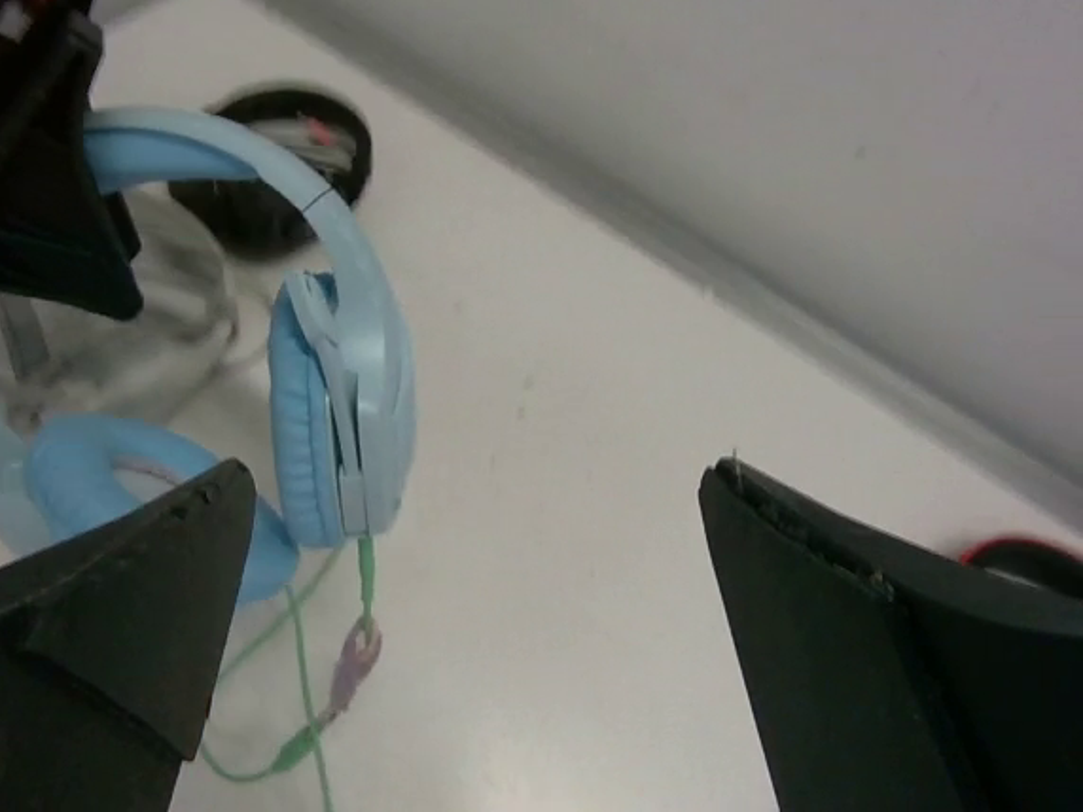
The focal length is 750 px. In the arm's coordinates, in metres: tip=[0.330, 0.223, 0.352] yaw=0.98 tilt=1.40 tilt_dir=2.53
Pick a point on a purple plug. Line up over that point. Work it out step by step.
Purple plug: at (355, 652)
Going straight down, the gripper lands at: (407, 713)
Offset right in the picture ≈ -0.035 m
Offset up in the picture ≈ 0.036 m
Picture right, in the arm's axes = (cos(yaw), sin(yaw)) = (cos(0.98), sin(0.98)) = (0.557, 0.830)
Picture up, in the arm's axes = (-sin(yaw), cos(yaw)) = (-0.830, 0.557)
Move = offset right × picture right + offset up × picture up = -0.035 × (0.557, 0.830) + 0.036 × (-0.830, 0.557) = (-0.049, -0.009) m
Goal = tip + move = (0.330, 0.223) + (-0.049, -0.009) = (0.281, 0.214) m
Distance to move = √((-0.049)² + (-0.009)²) = 0.050 m
Lined up to begin with (within 0.02 m)? 0.050 ≥ 0.02, so no
